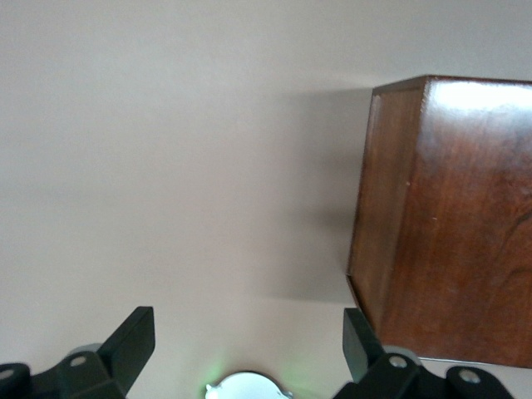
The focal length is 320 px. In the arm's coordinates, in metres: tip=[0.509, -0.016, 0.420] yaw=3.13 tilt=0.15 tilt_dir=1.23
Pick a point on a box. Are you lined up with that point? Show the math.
Box: pixel (449, 216)
Going straight down, the gripper lands at: (274, 183)
Gap right in the picture: about 0.204 m
Gap up in the picture: about -0.004 m
Picture right, in the arm's axes = (cos(yaw), sin(yaw)) = (cos(3.13), sin(3.13)) = (-1.000, 0.012)
Picture up, in the arm's axes = (-sin(yaw), cos(yaw)) = (-0.012, -1.000)
Move = gap right * picture right + gap up * picture up = 0.204 * (-1.000, 0.012) + (-0.004) * (-0.012, -1.000) = (-0.204, 0.006) m
New position = tip + move = (0.509, -0.016) + (-0.204, 0.006) = (0.305, -0.010) m
Distance to move = sqrt((-0.204)^2 + 0.006^2) = 0.204 m
Lined up (within 0.02 m)? 0.204 >= 0.02, so no
